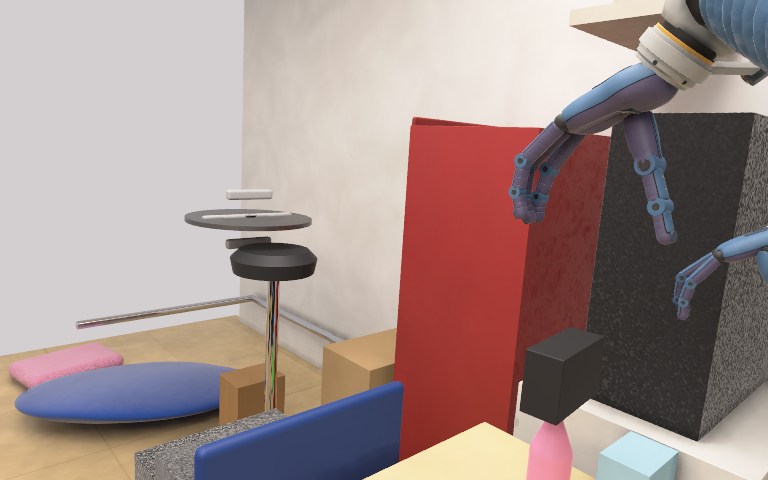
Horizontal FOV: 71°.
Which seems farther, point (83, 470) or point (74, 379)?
point (74, 379)

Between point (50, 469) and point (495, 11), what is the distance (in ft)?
8.528

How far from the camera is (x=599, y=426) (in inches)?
43.95

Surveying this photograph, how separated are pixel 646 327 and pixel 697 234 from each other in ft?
0.696

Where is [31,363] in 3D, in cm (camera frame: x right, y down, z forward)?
(-192.9, 67.6, 294.1)

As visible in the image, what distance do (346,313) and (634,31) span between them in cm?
210.2

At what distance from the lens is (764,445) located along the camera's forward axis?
1.037 metres

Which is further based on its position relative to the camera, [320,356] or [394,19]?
[320,356]

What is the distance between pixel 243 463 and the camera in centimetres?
86.6

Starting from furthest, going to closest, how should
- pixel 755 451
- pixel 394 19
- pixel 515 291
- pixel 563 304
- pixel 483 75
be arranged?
pixel 394 19 > pixel 483 75 > pixel 563 304 > pixel 515 291 > pixel 755 451

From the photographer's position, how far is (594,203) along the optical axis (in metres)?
1.736

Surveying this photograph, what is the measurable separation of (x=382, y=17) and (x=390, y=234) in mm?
1088

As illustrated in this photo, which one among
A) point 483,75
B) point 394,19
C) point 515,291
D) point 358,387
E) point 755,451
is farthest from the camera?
point 394,19

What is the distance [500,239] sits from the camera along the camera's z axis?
1578mm

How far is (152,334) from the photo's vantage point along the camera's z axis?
371.8 cm

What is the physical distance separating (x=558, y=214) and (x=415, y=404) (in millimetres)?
828

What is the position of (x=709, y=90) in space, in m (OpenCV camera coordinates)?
(0.992, -0.456, 1.638)

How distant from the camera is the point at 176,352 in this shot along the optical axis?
3.436 m

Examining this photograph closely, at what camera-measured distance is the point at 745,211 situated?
38.92 inches

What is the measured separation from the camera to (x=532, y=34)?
207.3 cm

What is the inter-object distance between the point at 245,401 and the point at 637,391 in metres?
1.750

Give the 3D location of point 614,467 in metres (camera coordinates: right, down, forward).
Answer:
(0.410, 0.405, 0.957)

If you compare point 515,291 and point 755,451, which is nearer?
point 755,451
